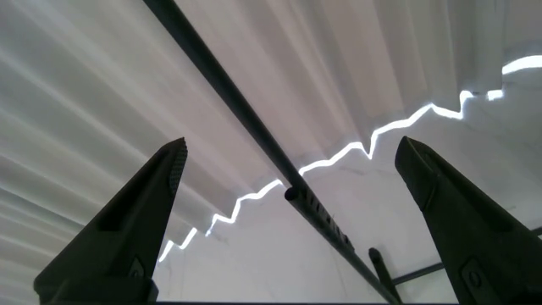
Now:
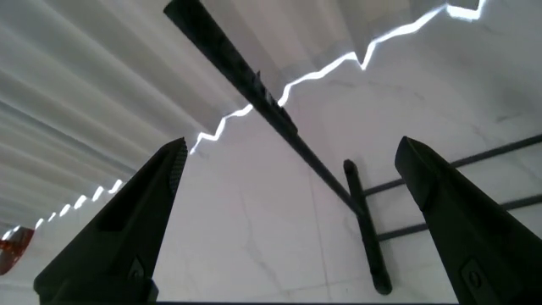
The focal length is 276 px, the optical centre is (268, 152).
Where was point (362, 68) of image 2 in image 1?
[369, 157]
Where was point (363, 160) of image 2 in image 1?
[387, 249]
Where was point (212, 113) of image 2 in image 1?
[226, 195]
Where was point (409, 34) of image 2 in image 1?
[405, 128]
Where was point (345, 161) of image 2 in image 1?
[370, 249]
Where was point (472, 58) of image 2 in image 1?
[464, 153]
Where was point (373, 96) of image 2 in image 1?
[383, 184]
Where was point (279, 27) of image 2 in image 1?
[295, 125]
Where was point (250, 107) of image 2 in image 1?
[265, 190]
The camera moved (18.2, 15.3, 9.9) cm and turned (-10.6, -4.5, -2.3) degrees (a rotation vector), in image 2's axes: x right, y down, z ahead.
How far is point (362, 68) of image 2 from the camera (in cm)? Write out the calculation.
In image 1: (369, 157)
Lens distortion: small
Corrected for the turn = (369, 157) rotated by (10.6, 4.5, 2.3) degrees = (397, 110)
Shift in y = 110 − 68 = 42 px
Pixels from centre = 110 − 152 = -42 px
Depth = (focal length × move down − pixels from centre × move ahead) ÷ shift = (276 × 15.3 − (-42) × 9.9) ÷ 42 = (4222.8 − (-415.8)) ÷ 42 = 4638.6 ÷ 42 = 110.4 cm
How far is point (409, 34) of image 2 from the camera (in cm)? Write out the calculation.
In image 1: (405, 128)
Lens distortion: small
Corrected for the turn = (405, 128) rotated by (10.6, 4.5, 2.3) degrees = (440, 79)
Shift in y = 79 − 34 = 45 px
Pixels from centre = 79 − 152 = -73 px
Depth = (focal length × move down − pixels from centre × move ahead) ÷ shift = (276 × 15.3 − (-73) × 9.9) ÷ 45 = (4222.8 − (-722.7)) ÷ 45 = 4945.5 ÷ 45 = 109.9 cm
